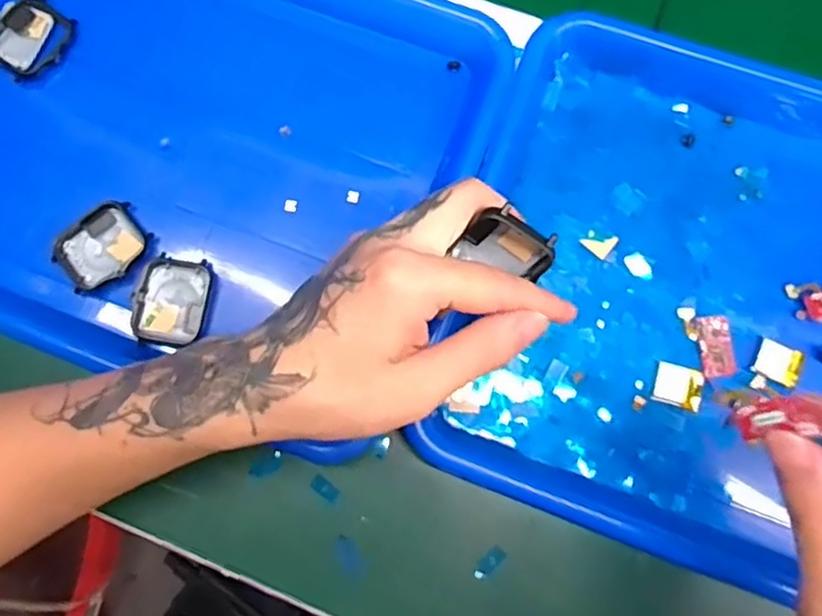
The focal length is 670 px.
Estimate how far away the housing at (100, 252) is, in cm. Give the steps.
Opposite edges: (67, 274), (137, 220)
Real size ≈ 4.7 cm
Apparent size = √((137 − 67)² + (274 − 220)²) = 88 px
Distance = focal length × real size / apparent size = 670 × 4.7 / 88 = 35.8 cm
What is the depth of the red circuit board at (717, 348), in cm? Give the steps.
Opposite edges: (709, 315), (722, 378)
Real size ≈ 3.2 cm
Apparent size = √((722 − 709)² + (378 − 315)²) = 64 px
Distance = focal length × real size / apparent size = 670 × 3.2 / 64 = 33.5 cm
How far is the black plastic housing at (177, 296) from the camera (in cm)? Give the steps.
Opposite edges: (172, 258), (172, 347)
Real size ≈ 4.6 cm
Apparent size = 347 − 258 = 89 px
Distance = focal length × real size / apparent size = 670 × 4.6 / 89 = 34.6 cm
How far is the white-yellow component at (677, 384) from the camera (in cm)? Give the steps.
Opposite edges: (653, 381), (701, 394)
Real size ≈ 2.5 cm
Apparent size = √((701 − 653)² + (394 − 381)²) = 50 px
Distance = focal length × real size / apparent size = 670 × 2.5 / 50 = 33.5 cm
